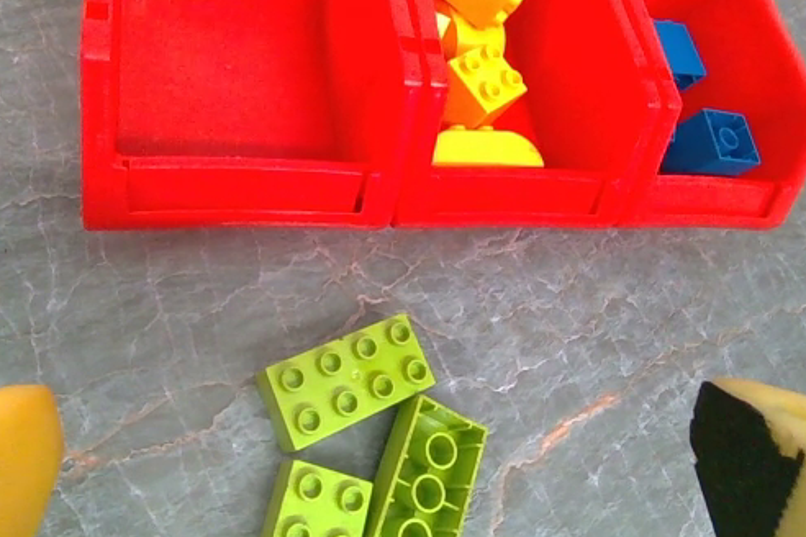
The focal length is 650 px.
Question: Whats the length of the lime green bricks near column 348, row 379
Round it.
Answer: Roughly 7 cm.

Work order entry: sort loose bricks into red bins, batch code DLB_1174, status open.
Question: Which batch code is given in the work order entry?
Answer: Batch code DLB_1174

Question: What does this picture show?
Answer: It shows lime green toy bricks lying on a grey veined surface in front of red bins, some of which hold yellow, orange and blue bricks.

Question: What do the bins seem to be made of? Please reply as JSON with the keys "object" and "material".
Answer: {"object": "bins", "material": "plastic"}

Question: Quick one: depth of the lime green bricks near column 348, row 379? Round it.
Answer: Around 25 cm.

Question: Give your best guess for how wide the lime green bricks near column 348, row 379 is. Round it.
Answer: 3 cm

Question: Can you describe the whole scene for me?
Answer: Three red bins stand side by side on a grey, stone-patterned surface; the left one looks empty, the middle one holds yellow and orange toy bricks, and the right one holds blue bricks. In front of them lie three lime green bricks, one of them turned so its hollow underside shows. Parts of what look like gripper fingers poke in at the left and right edges.

